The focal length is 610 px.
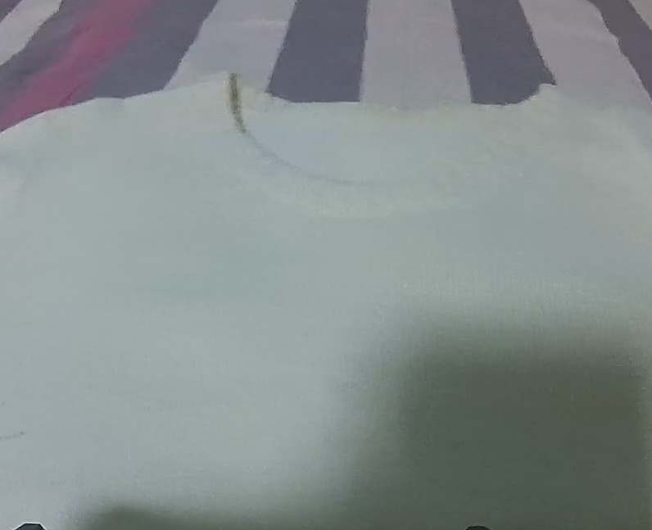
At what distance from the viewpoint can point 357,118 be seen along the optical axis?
0.290 meters

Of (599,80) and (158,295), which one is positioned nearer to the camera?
(158,295)

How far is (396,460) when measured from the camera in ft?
0.571

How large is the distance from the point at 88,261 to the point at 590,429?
0.638 ft

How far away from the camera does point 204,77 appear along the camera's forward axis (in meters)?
0.327

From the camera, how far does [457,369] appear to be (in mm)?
194

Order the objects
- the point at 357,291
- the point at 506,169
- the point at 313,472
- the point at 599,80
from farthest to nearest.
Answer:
the point at 599,80 > the point at 506,169 > the point at 357,291 > the point at 313,472

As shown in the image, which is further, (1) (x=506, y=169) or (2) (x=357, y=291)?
(1) (x=506, y=169)

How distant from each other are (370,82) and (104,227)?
0.522ft

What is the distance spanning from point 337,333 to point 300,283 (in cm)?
2.6

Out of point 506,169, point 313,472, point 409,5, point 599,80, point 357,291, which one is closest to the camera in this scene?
point 313,472

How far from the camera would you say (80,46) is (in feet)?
1.251

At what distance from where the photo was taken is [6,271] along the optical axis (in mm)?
231

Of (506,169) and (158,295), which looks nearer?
(158,295)

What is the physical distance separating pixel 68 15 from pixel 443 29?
0.939 ft

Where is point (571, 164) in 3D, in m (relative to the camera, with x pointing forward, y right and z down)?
(0.258, 0.110, -0.049)

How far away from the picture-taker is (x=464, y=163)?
260mm

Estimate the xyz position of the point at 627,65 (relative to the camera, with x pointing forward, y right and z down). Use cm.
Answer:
(33.4, 18.7, -13.1)

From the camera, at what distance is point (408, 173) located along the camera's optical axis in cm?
25.7

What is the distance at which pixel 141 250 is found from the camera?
23.4cm

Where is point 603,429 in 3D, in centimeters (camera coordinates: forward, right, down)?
(17.9, 9.1, 4.9)

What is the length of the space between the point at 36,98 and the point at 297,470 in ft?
0.950

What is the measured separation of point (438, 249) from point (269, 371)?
0.079 metres
